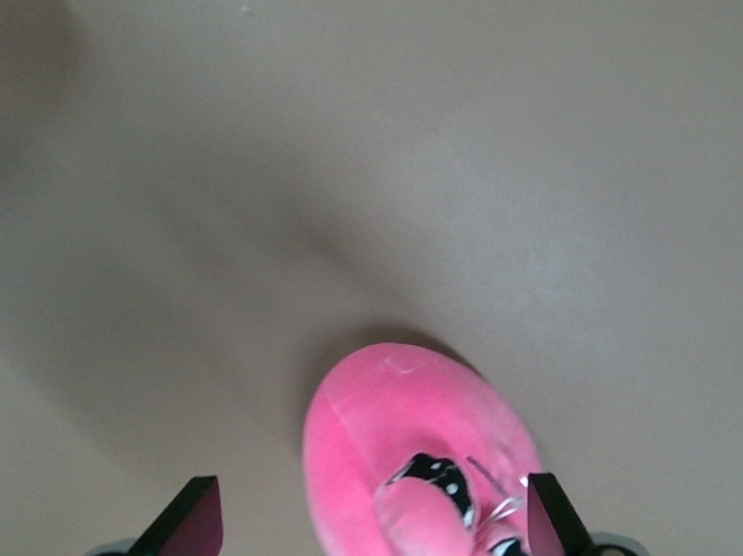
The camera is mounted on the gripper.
1. left shift needed to align gripper with the toy at x=406, y=466? (Y/N)
N
